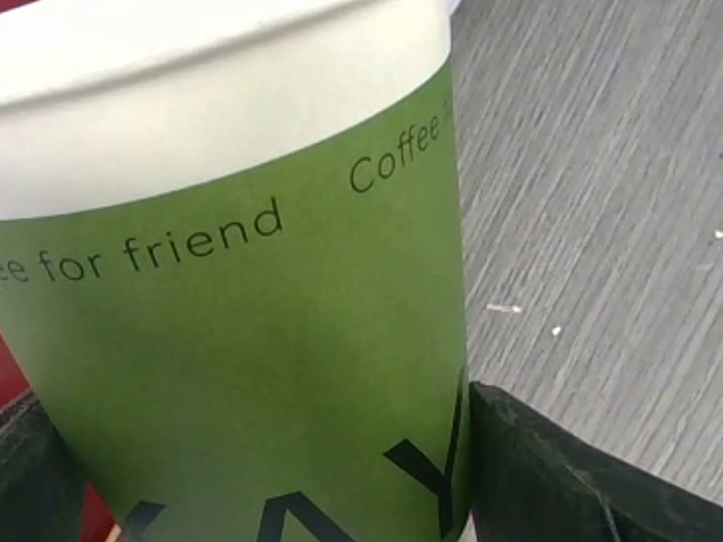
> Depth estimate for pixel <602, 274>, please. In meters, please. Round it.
0.25 meters.
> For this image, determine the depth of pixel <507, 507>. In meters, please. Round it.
0.12 meters, roughly.
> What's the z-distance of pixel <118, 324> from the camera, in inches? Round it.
I'd say 4 inches.
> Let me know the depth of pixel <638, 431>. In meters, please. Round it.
Looks like 0.25 meters.
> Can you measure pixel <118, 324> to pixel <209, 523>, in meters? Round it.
Around 0.04 meters.
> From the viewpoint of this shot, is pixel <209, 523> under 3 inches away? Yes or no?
no
